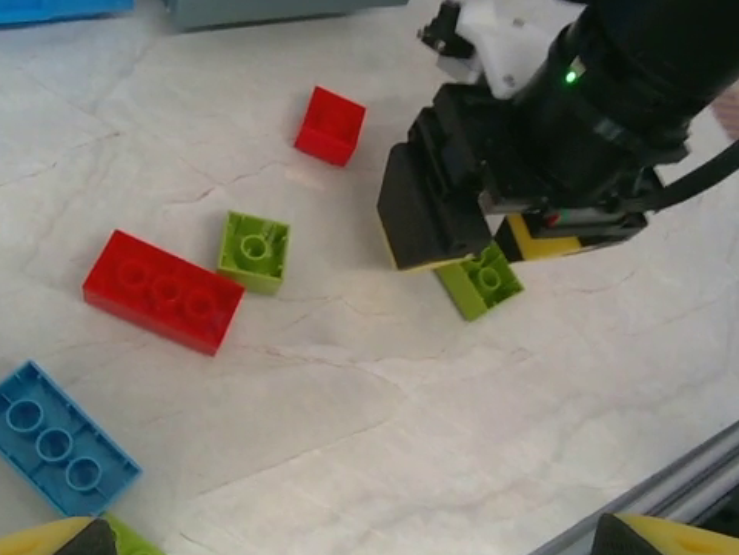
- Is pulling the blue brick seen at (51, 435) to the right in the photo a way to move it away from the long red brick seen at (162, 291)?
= no
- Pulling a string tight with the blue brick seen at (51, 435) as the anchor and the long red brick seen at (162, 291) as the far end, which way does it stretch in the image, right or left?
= right
